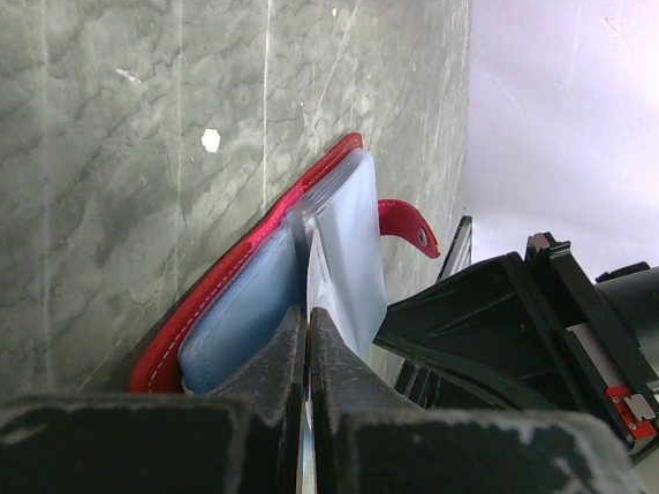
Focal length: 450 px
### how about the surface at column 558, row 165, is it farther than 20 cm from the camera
yes

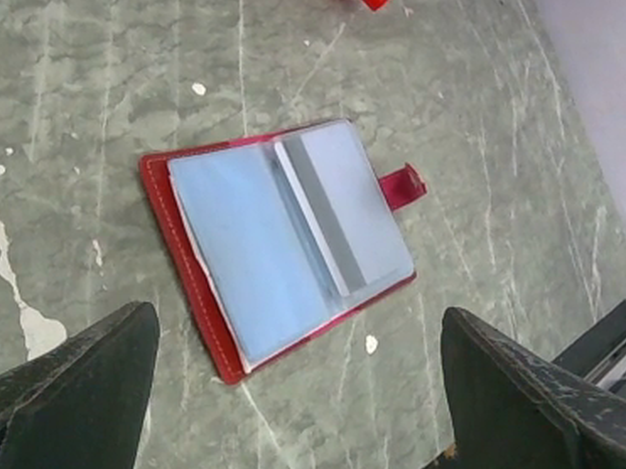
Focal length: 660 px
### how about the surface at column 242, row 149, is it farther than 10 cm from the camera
yes

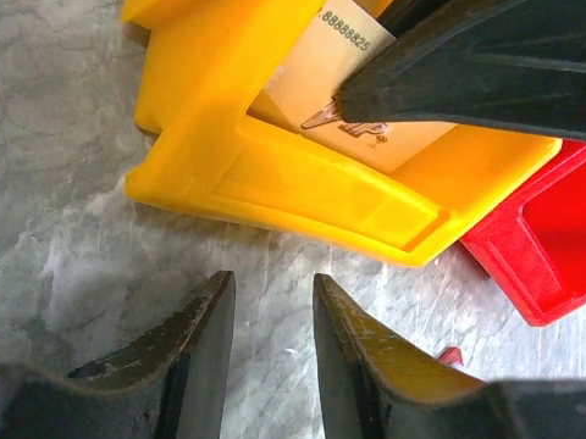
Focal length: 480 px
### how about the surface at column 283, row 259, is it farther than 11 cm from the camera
yes

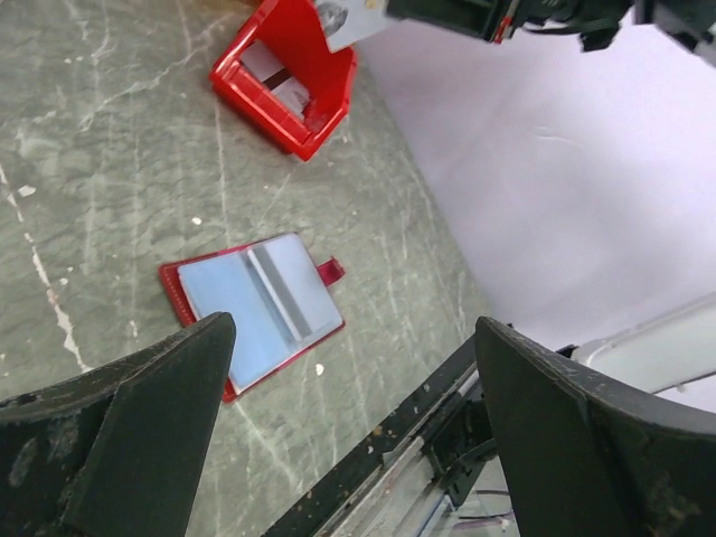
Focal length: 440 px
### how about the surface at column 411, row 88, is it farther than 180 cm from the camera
no

